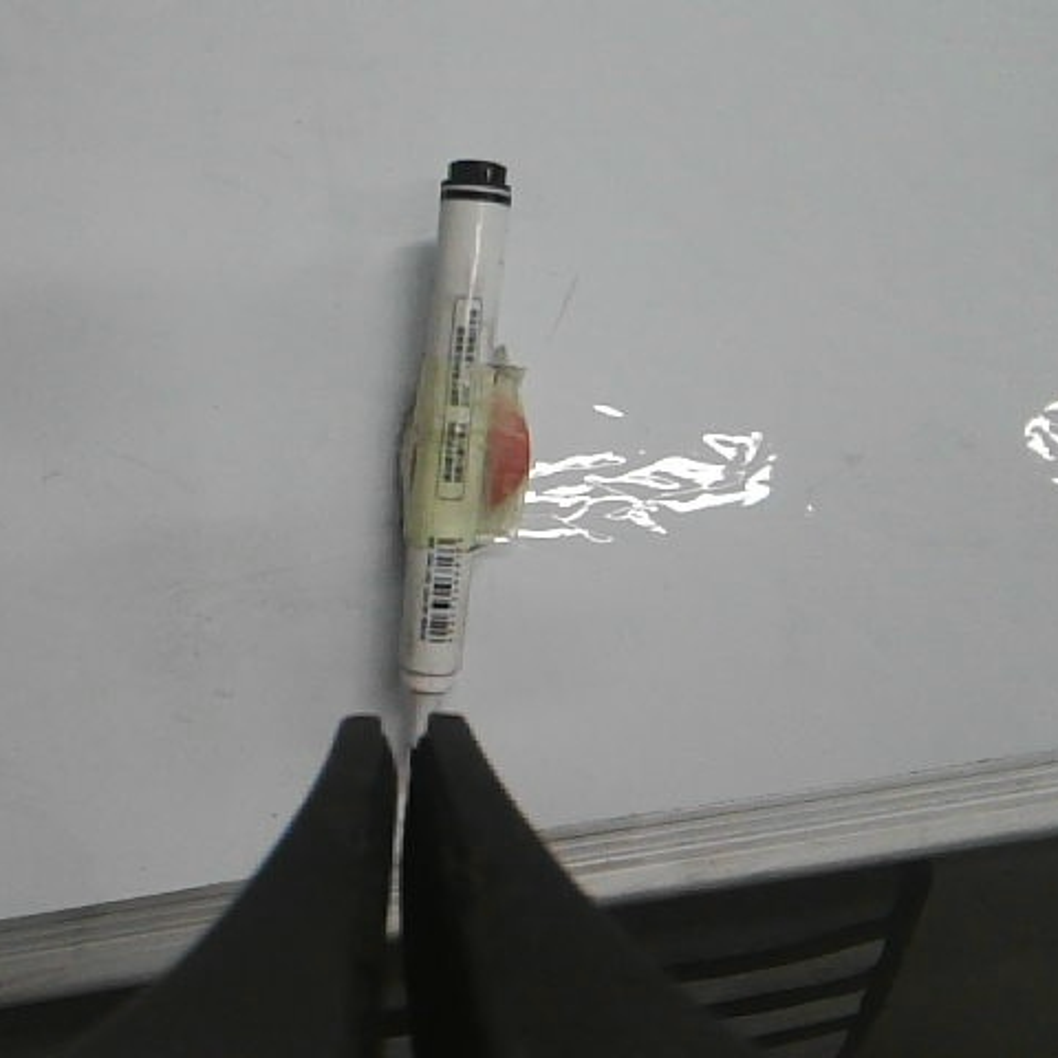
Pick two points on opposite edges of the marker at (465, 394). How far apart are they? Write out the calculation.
Actual size: about 10.3 cm
Opposite edges: (465, 162), (465, 635)
Size in pixels = 635 - 162 = 473 px
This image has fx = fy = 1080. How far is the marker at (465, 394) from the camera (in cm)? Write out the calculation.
Depth = focal length * actual size / size in pixels = 1080 * 10.3 / 473 = 23.5 cm
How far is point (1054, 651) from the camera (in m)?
0.269
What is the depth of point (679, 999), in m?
0.068
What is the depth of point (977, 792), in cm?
26.8
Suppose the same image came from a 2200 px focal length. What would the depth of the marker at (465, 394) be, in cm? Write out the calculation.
Depth = focal length * actual size / size in pixels = 2200 * 10.3 / 473 = 47.9 cm
